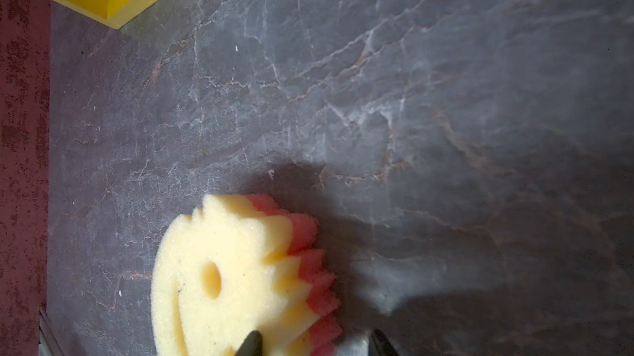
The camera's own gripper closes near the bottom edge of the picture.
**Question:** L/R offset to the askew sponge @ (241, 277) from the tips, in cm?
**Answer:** left 2.6 centimeters

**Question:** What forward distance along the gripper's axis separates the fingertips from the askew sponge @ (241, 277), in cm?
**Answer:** roughly 1.4 centimeters

